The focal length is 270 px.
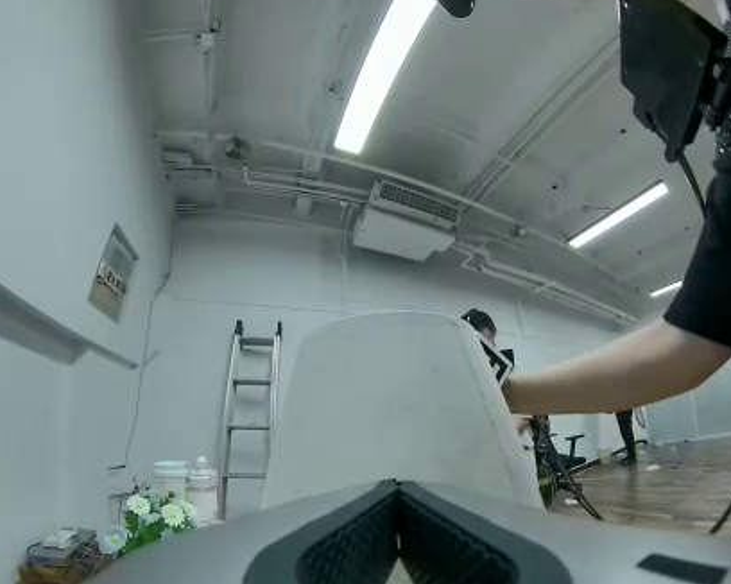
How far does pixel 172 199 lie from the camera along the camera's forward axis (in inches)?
93.48

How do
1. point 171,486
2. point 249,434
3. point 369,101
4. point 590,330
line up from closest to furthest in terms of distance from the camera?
point 171,486
point 369,101
point 249,434
point 590,330

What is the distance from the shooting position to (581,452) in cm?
281.3

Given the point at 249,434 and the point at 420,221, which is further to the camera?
the point at 420,221

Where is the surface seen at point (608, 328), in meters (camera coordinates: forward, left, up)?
(4.577, -5.309, -0.585)

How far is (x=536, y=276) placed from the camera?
312.9 centimetres

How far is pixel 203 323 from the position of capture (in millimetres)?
2268

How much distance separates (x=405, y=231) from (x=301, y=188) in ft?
3.559

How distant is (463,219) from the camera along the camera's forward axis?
3.238 m

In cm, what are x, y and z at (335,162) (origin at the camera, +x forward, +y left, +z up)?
(268.6, 30.7, 130.9)

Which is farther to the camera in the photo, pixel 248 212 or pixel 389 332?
pixel 248 212

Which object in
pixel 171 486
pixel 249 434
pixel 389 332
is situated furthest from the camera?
pixel 249 434

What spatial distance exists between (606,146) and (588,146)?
229 millimetres

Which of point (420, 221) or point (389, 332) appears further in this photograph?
point (420, 221)

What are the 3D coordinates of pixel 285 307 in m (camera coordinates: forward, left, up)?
(2.587, 0.767, -0.134)

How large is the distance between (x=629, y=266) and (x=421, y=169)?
462.3cm

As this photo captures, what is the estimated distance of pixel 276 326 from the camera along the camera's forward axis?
247.3 centimetres

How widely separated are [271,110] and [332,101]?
0.518 metres

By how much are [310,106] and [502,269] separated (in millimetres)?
2628

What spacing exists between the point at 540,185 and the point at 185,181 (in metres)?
3.753

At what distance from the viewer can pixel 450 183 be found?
288.7cm

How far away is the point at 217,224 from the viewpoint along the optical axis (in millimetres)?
2700

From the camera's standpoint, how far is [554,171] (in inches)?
104.27
